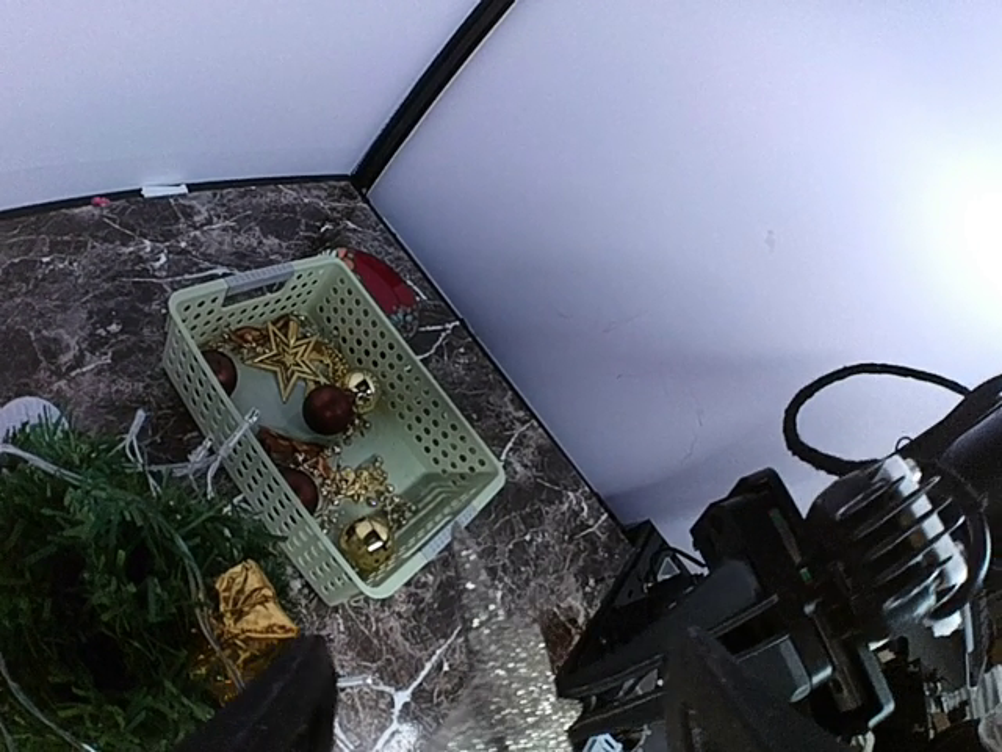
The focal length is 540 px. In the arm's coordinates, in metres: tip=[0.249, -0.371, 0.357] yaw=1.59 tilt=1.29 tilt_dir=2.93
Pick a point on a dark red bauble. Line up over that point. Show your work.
Dark red bauble: at (329, 406)
Spot straight below the gripper: (197, 730)
Error right in the picture ≈ 0.037 m
Error up in the picture ≈ 0.296 m
Picture right, in the arm's axes = (cos(yaw), sin(yaw)) = (cos(1.59), sin(1.59)) = (-0.019, 1.000)
Picture up, in the arm's axes = (-sin(yaw), cos(yaw)) = (-1.000, -0.019)
Move = error right × picture right + error up × picture up = 0.037 × (-0.019, 1.000) + 0.296 × (-1.000, -0.019) = (-0.297, 0.031) m
Target = tip + move = (0.249, -0.371) + (-0.297, 0.031) = (-0.048, -0.340) m
Length of the move = √((-0.297)² + 0.031²) = 0.299 m
Lined up before the move (within 0.02 m)? 0.299 ≥ 0.02, so no
